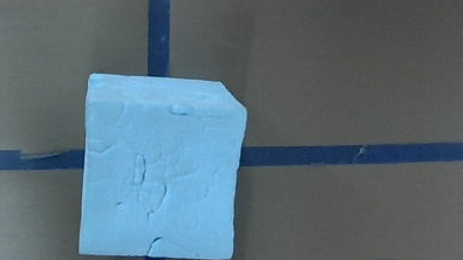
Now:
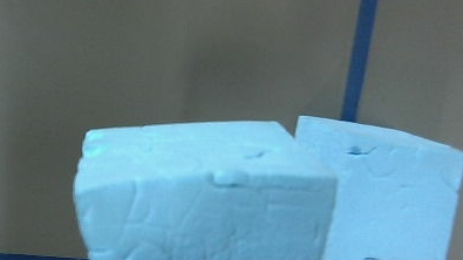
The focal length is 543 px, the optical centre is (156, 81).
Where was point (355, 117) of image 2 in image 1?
out of view
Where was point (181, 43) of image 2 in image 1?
out of view
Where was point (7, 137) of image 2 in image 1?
[276, 16]
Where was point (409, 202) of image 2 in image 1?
out of view
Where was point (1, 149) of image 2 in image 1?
[270, 30]
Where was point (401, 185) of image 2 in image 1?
out of view
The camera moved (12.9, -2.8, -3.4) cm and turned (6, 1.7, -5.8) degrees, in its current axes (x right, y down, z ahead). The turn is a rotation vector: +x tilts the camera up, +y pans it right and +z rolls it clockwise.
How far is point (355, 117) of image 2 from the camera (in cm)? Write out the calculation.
Same point in image 1: out of view, so can't triangulate
Estimated depth ~ 30.4 cm
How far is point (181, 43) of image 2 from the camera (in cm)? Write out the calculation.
Same point in image 1: out of view, so can't triangulate
Estimated depth ~ 29.2 cm
